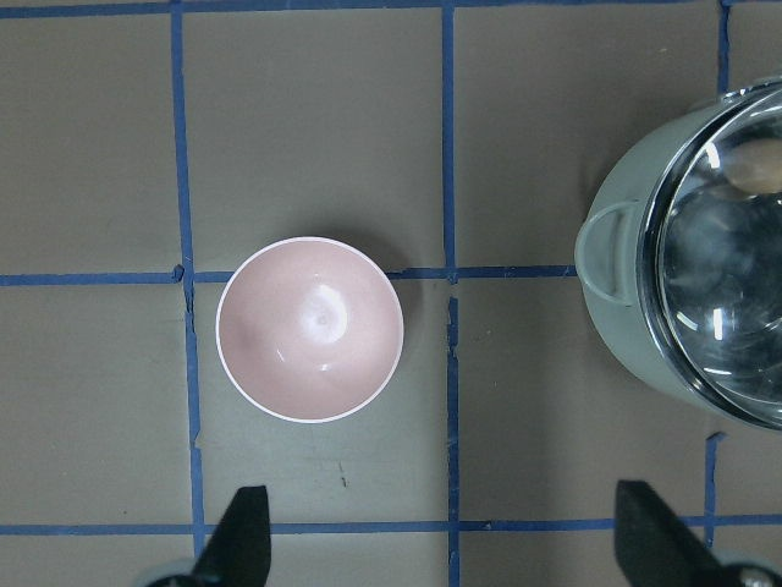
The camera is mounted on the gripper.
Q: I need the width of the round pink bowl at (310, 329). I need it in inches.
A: 5.9 in
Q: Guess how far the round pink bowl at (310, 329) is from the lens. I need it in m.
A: 0.512 m
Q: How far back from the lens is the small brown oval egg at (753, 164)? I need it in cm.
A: 43.3 cm
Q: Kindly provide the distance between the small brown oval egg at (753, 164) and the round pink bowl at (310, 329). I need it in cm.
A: 38.4 cm
